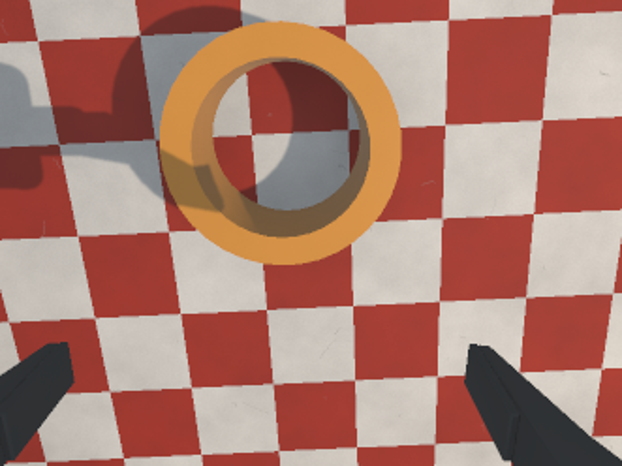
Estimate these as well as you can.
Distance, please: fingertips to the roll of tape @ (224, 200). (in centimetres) I estimate 11.9 centimetres.
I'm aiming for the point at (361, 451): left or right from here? The answer is right.
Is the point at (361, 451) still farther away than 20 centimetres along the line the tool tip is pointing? No
